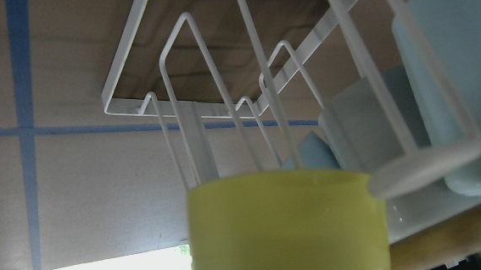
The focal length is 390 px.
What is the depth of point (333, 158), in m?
0.23
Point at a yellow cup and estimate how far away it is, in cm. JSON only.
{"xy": [288, 244], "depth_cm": 10.0}
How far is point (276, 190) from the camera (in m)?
0.10
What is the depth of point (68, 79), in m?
0.25
